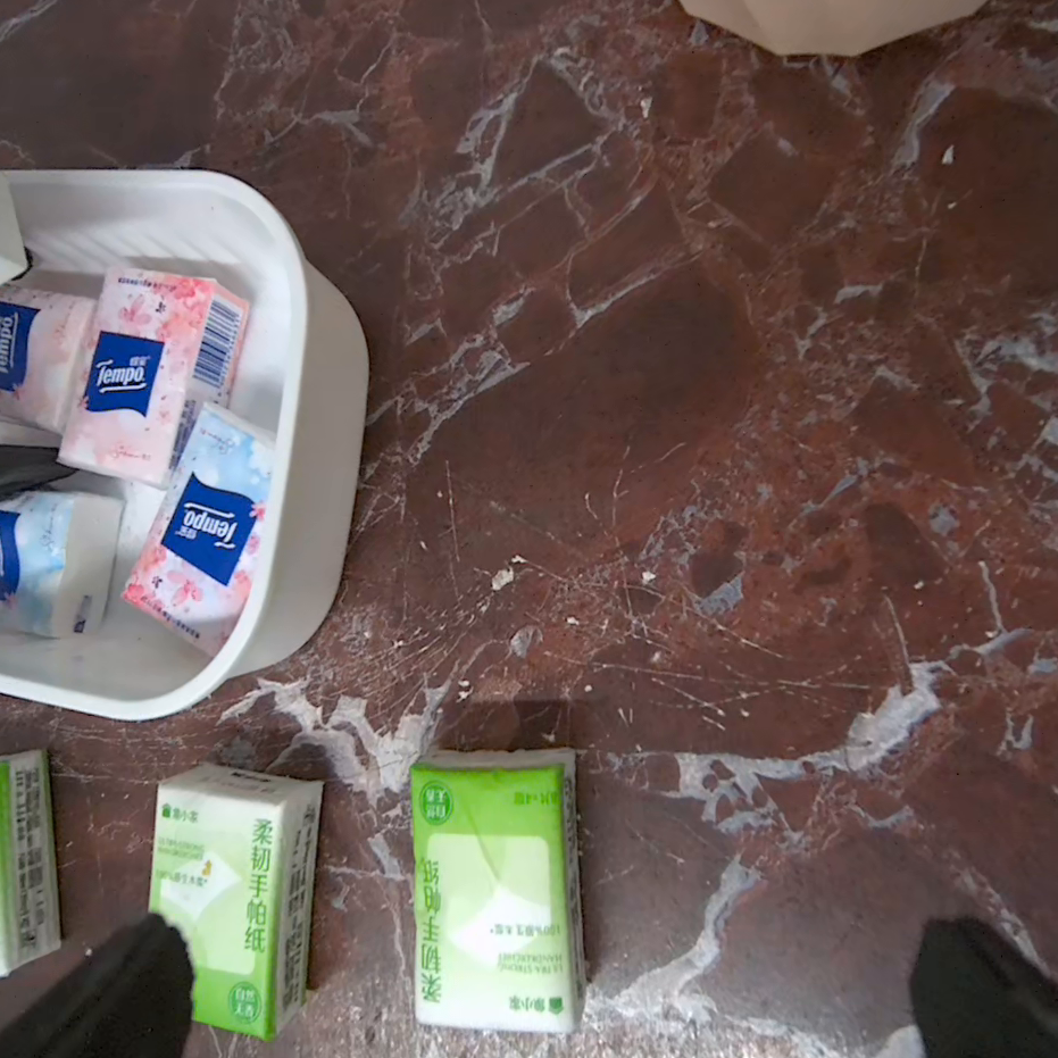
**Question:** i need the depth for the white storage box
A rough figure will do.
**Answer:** 10 in.

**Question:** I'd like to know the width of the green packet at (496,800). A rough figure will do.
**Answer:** 2 in.

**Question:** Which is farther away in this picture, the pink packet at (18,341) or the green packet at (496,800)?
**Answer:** The pink packet.

